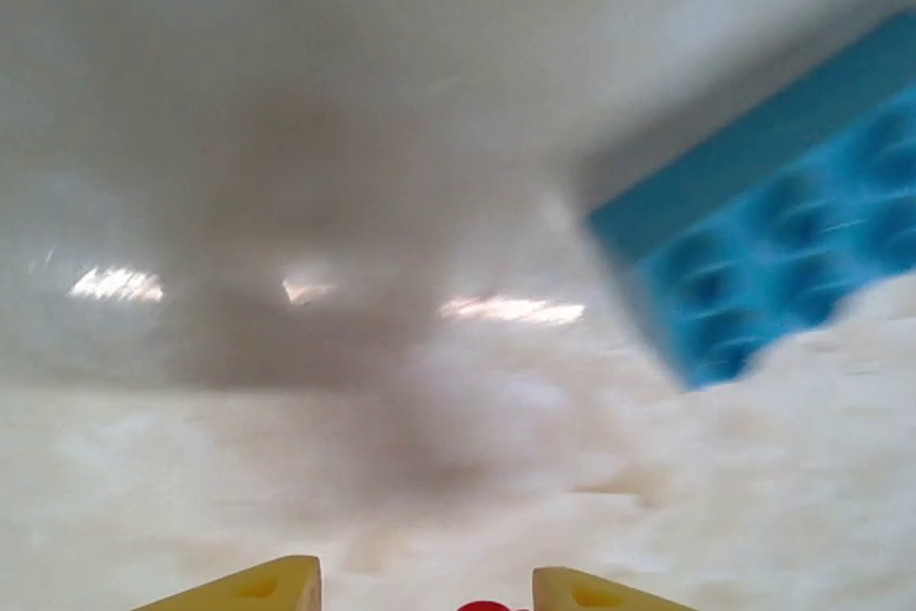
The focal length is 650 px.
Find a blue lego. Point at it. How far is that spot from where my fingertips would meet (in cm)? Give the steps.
Where the fingertips would meet: at (429, 592), depth ≈ 9.4 cm
Blue lego: at (820, 196), depth ≈ 9.4 cm
Ahead = object depth - fingertip depth = 9.4 - 9.4 = 0.0 cm
Right of the fingertips ≈ 5.8 cm
Down from the fingertips ≈ -5.8 cm
Distance = √(ahead² + right² + down²) = √(0.0² + 5.8² + (-5.8)²) = 8.2 cm
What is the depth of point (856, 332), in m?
0.140
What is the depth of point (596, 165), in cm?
10.6
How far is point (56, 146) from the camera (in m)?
0.087
